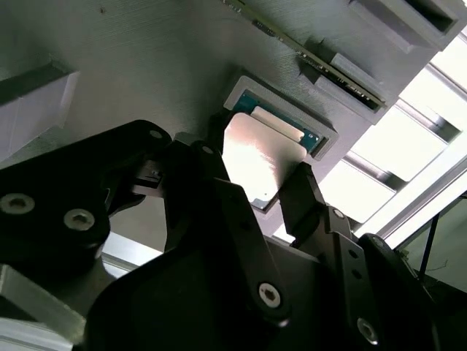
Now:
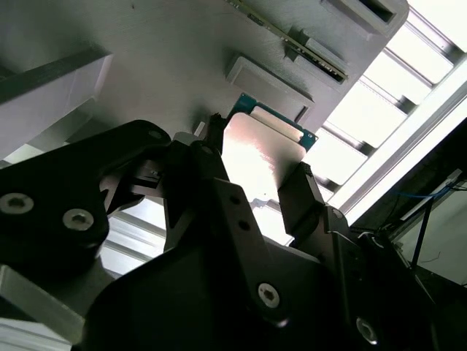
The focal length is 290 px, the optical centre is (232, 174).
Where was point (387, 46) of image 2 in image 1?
[431, 61]
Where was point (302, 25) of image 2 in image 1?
[323, 35]
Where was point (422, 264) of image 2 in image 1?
[428, 272]
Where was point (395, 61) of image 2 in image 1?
[438, 79]
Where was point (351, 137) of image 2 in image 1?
[374, 167]
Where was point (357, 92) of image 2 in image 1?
[387, 116]
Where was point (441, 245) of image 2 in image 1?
[447, 253]
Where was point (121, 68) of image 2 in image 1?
[91, 88]
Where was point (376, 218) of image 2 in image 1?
hidden
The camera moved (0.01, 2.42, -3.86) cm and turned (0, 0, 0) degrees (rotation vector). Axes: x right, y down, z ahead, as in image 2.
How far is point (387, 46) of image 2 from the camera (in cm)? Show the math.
Match in image 1: (431, 61)
Lens distortion: small
Corrected for the turn = (431, 61) rotated by (0, 0, 0) degrees = (431, 61)
Parallax in x = 431 − 387 = 44 px
Pixels from centre = 431 − 232 = 199 px
Depth = (focal length × move right − pixels from centre × move ahead) / parallax = (290 × 0.01 − 199 × (-3.86)) / 44 = (2.9 − (-768.14)) / 44 = 771.04 / 44 = 17.5 cm
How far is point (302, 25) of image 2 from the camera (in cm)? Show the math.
Match in image 1: (323, 35)
Lens distortion: small
Corrected for the turn = (323, 35) rotated by (0, 0, 0) degrees = (323, 35)
Parallax in x = 323 − 302 = 21 px
Pixels from centre = 323 − 232 = 91 px
Depth = (focal length × move right − pixels from centre × move ahead) / parallax = (290 × 0.01 − 91 × (-3.86)) / 21 = (2.9 − (-351.26)) / 21 = 354.16 / 21 = 16.9 cm
